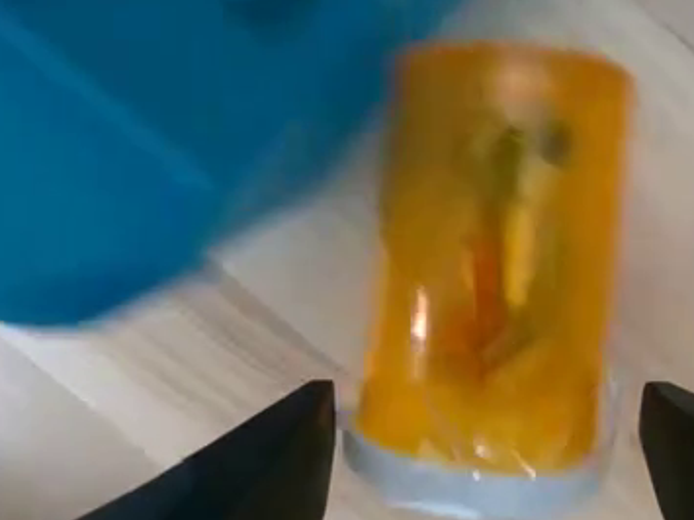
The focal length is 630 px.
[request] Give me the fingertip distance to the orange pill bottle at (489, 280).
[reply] 2.8 centimetres
